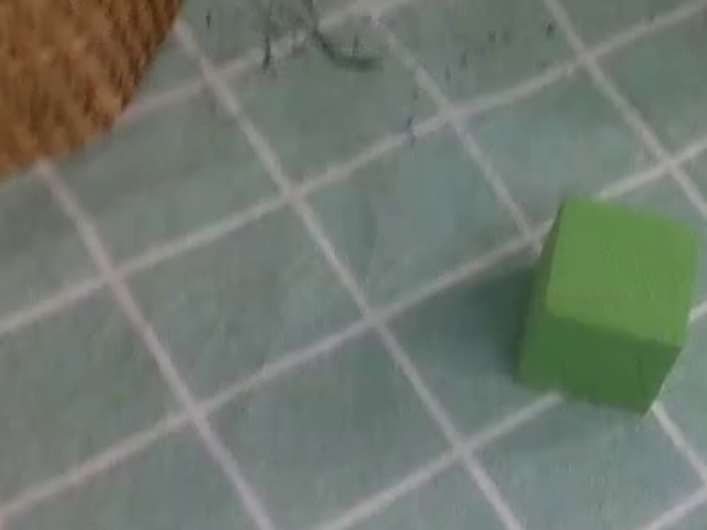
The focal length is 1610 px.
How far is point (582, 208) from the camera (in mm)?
390

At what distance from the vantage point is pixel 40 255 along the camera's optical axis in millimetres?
407

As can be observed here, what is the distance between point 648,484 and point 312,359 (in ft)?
0.287

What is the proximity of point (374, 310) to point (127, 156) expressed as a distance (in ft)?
0.246

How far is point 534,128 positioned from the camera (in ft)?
1.469

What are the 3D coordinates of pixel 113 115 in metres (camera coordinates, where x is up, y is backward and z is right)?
(0.038, -0.421, -0.060)

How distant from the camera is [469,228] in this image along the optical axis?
0.427 meters

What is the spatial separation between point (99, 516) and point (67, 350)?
43 mm

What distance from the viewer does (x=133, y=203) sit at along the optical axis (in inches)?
16.48

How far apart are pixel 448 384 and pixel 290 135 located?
83mm

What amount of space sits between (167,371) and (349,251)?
0.056 meters

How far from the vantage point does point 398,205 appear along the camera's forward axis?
1.405 ft

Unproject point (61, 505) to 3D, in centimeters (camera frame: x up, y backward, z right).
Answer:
(-5.2, -37.5, -6.3)

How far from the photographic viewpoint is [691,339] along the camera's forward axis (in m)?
0.417

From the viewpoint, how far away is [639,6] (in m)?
0.478

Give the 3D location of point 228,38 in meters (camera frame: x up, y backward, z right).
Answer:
(0.062, -0.450, -0.034)

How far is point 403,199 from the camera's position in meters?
0.429

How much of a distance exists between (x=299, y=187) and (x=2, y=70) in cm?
8.5
